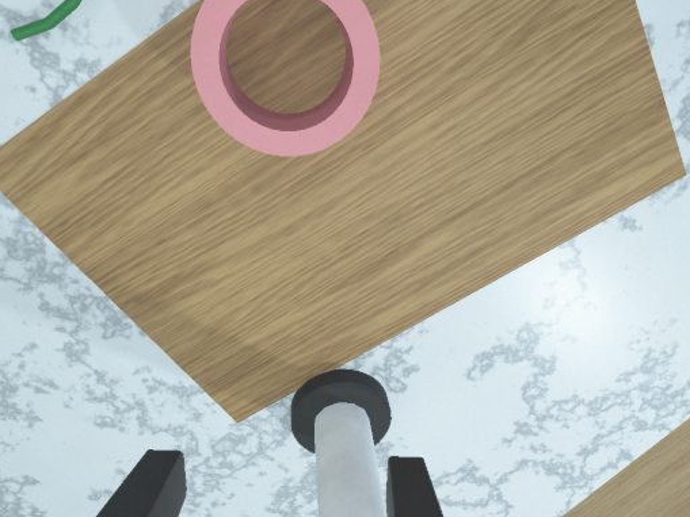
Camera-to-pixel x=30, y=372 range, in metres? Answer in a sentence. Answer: Pixel x=30, y=372 appears at a camera distance of 0.452 meters.
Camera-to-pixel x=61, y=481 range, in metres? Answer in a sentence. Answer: Pixel x=61, y=481 appears at a camera distance of 0.509 meters.
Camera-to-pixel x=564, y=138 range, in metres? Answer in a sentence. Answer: Pixel x=564, y=138 appears at a camera distance of 0.403 meters.
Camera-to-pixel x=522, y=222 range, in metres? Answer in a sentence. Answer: Pixel x=522, y=222 appears at a camera distance of 0.431 meters.
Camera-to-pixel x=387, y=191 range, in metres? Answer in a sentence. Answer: Pixel x=387, y=191 appears at a camera distance of 0.408 meters.
